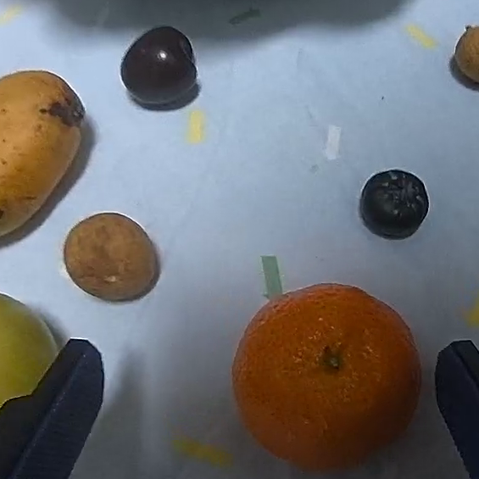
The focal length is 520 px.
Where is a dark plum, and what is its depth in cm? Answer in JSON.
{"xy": [158, 66], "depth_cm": 17.4}
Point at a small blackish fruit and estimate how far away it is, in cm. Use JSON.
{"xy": [393, 203], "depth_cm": 15.1}
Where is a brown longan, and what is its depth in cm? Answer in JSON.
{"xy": [111, 254], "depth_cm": 14.2}
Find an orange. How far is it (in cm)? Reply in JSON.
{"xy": [327, 375], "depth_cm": 10.8}
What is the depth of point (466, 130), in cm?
17.2
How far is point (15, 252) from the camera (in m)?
0.165
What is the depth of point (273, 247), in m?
0.160
